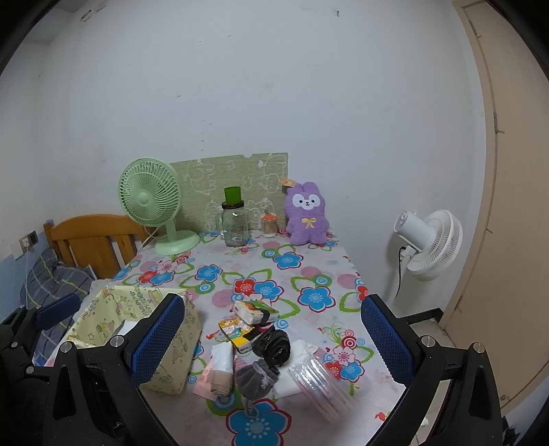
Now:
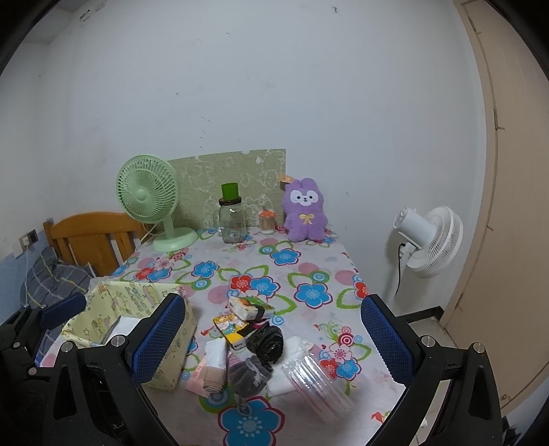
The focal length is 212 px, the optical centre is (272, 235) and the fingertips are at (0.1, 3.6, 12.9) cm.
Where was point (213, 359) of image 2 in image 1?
[219, 363]
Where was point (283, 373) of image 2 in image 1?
[290, 376]
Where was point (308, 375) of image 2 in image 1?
[314, 377]
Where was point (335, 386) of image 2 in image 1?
[340, 388]
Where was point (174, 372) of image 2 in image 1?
[181, 376]
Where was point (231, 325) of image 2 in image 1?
[236, 329]
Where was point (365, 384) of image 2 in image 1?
[367, 384]
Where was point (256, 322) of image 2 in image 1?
[261, 326]
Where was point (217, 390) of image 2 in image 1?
[224, 393]
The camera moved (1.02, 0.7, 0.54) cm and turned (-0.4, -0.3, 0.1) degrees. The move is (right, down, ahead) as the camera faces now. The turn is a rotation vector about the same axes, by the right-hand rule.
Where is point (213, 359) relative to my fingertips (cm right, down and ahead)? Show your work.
Match in image 1: (219, 363)
Lens distortion: too large to triangulate
Depth ≈ 26.4 cm
Right of the camera ≈ -8.8 cm
Down from the camera ≈ 18.3 cm
From the fingertips = (right, down, depth) - fingertips = (-8.8, 18.3, 26.4) - (0.1, 3.6, 12.9) = (-8.9, 14.7, 13.5) cm
Between the fingers? no
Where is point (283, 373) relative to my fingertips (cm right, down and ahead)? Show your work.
Match in image 1: (290, 376)
Lens distortion: too large to triangulate
Depth ≈ 24.5 cm
Right of the camera ≈ 1.5 cm
Down from the camera ≈ 18.9 cm
From the fingertips = (right, down, depth) - fingertips = (1.5, 18.9, 24.5) - (0.1, 3.6, 12.9) = (1.4, 15.3, 11.6) cm
Between the fingers? no
